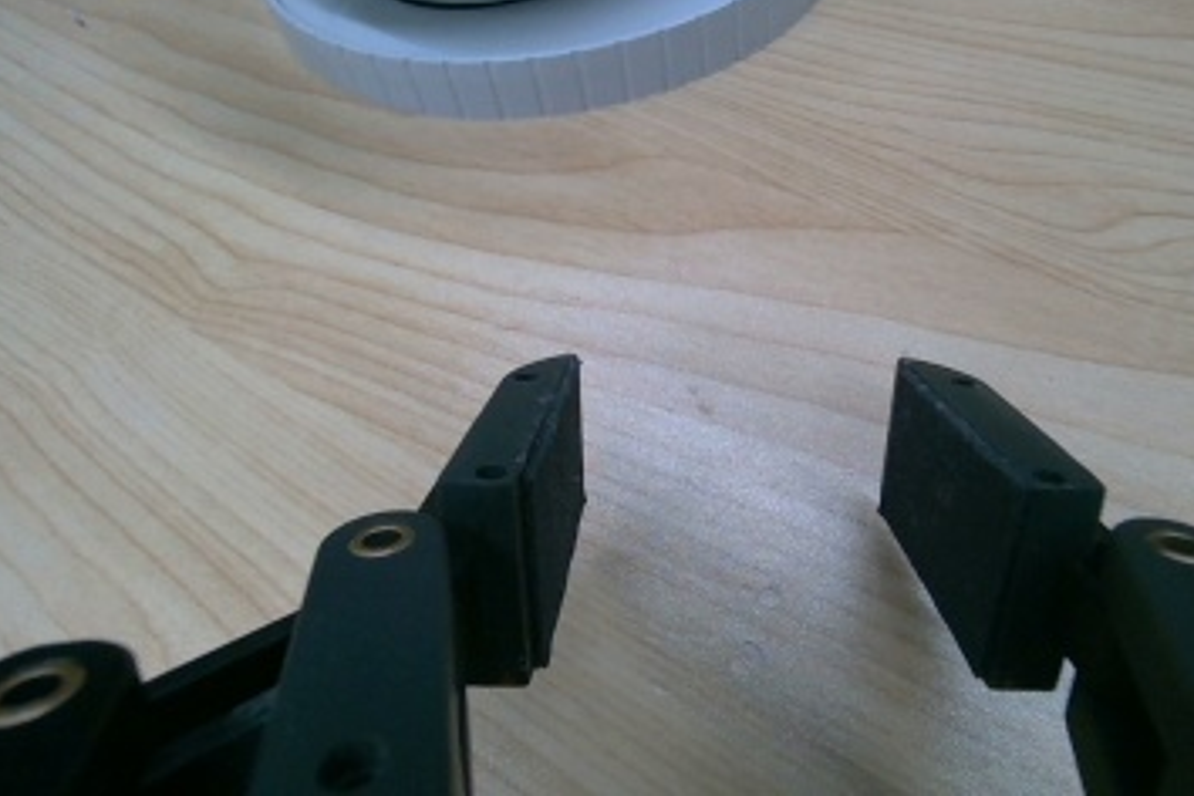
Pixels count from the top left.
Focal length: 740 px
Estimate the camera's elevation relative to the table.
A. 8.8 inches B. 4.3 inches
B. 4.3 inches
